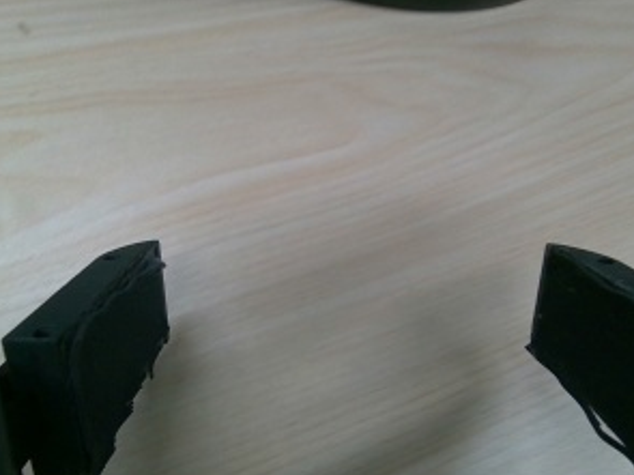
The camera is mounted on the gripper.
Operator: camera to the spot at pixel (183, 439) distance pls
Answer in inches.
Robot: 4
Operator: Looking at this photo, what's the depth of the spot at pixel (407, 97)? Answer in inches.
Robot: 6
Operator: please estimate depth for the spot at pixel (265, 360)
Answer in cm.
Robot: 11
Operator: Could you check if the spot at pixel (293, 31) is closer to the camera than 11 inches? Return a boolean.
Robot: true
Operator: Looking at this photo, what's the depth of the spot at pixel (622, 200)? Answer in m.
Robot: 0.15
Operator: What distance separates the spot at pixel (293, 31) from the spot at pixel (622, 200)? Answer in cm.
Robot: 13
